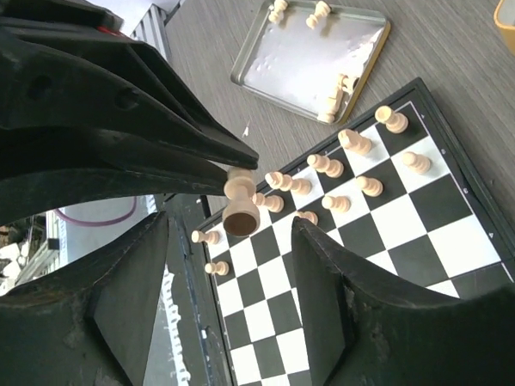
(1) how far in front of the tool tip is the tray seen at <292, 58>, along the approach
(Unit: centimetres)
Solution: 31.6 centimetres
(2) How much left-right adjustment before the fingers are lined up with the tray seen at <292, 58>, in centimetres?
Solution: right: 7.1 centimetres
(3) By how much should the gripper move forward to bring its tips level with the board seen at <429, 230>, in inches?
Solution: 2.8 inches
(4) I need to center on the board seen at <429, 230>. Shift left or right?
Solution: right
